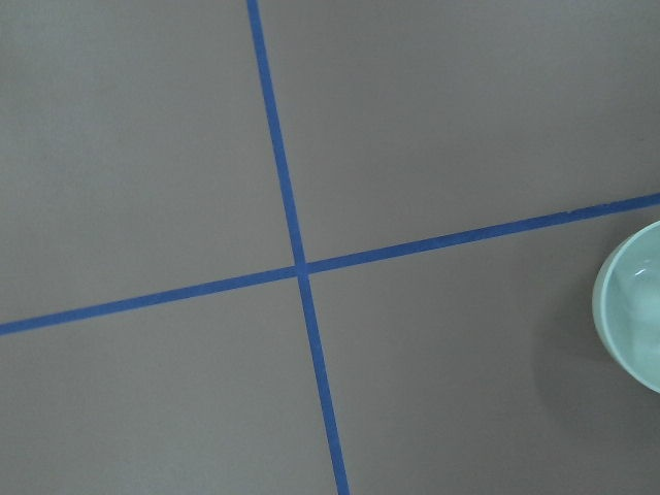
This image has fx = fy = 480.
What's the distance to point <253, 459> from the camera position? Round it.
Roughly 42 centimeters

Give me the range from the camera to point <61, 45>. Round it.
Roughly 44 centimeters

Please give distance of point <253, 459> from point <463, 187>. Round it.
Roughly 30 centimeters

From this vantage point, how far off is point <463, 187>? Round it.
Roughly 42 centimeters

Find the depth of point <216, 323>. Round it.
Roughly 43 centimeters

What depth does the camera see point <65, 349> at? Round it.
Roughly 44 centimeters

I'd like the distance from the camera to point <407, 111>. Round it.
Roughly 42 centimeters

